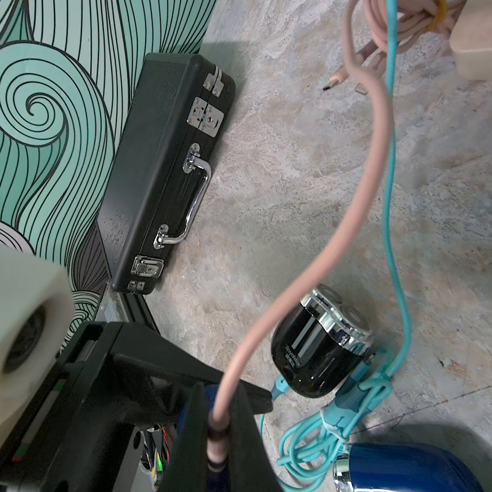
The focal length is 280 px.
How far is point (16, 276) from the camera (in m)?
0.069
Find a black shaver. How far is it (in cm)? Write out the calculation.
Location: (321, 344)
Edges: (285, 379), (352, 307)
Size in the image = √((352 − 285)² + (379 − 307)²) = 98 px
Physical size ≈ 6.8 cm
Distance from the camera = focal length × physical size ÷ size in the image = 280 × 6.8 ÷ 98 = 19.4 cm
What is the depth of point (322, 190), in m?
0.231
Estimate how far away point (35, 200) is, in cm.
46.7
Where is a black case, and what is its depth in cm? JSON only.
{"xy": [184, 94], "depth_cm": 30.9}
